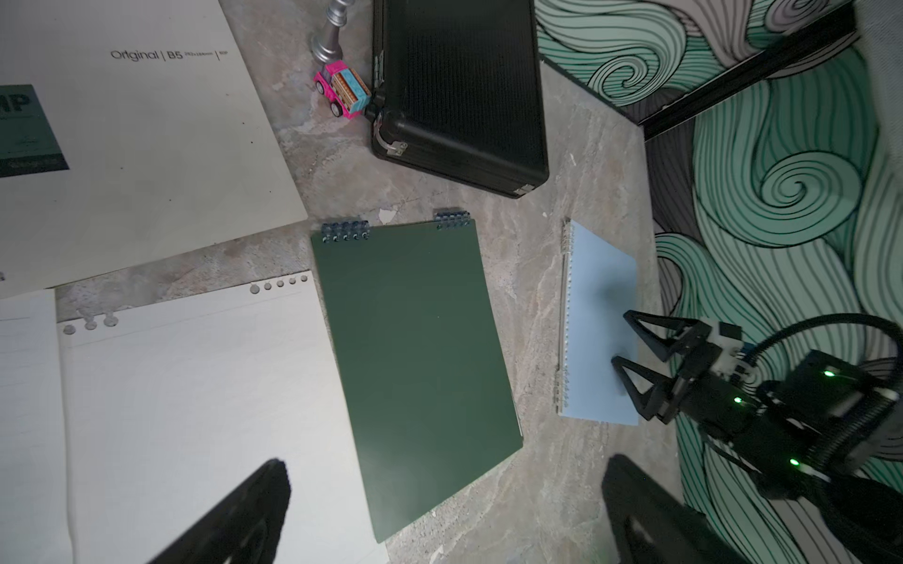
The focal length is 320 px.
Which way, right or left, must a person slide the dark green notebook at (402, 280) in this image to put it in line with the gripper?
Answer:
Right.
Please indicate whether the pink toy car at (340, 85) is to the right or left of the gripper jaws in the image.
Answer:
Left.
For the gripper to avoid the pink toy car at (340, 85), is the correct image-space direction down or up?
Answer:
Down.
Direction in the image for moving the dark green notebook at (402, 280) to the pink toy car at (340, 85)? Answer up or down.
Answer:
Up.
